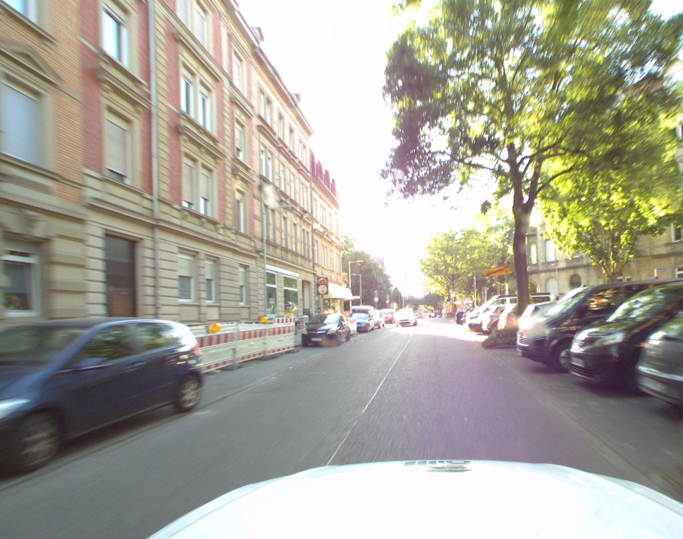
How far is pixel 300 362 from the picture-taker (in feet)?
44.4

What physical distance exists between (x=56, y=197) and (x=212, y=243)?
7127 millimetres

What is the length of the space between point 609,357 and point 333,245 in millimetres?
36444

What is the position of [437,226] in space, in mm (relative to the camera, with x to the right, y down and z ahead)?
(13705, -6012, 56664)

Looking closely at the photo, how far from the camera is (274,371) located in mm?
11805

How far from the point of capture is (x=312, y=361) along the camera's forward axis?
13.6m

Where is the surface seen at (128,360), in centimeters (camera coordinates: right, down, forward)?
(-283, 127, 638)

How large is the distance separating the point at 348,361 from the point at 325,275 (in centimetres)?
2498

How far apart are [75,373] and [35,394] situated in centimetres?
50

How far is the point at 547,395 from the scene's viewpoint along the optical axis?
621cm

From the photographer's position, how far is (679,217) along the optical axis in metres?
21.6

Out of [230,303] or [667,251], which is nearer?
[230,303]

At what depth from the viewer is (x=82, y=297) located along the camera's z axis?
510 inches

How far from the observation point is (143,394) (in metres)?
6.47

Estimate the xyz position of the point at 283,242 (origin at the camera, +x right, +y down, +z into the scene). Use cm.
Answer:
(-346, -171, 2904)

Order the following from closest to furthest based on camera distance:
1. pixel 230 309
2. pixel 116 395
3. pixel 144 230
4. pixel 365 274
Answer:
pixel 116 395 → pixel 144 230 → pixel 230 309 → pixel 365 274

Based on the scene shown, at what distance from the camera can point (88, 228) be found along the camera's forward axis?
13393 millimetres

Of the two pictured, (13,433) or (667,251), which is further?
(667,251)

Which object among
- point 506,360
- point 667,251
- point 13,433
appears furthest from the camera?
point 667,251

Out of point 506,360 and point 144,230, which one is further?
point 144,230

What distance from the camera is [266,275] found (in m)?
23.9

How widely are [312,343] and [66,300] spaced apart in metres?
8.64

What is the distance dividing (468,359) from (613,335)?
18.0 ft
